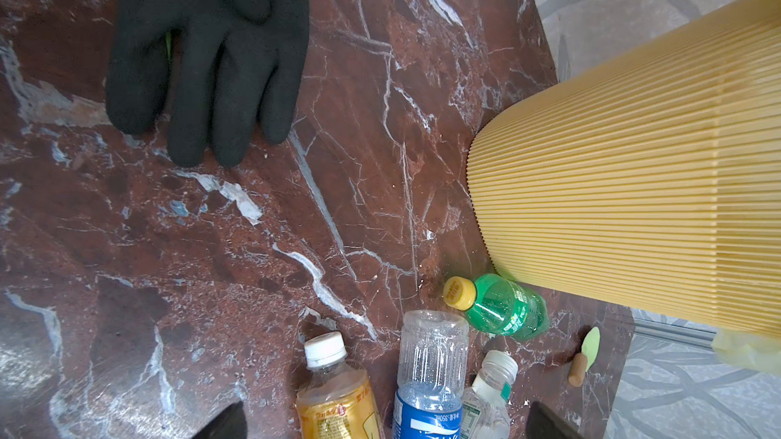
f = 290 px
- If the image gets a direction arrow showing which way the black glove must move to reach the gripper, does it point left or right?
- Right.
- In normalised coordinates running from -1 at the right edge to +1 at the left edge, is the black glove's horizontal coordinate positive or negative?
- Positive.
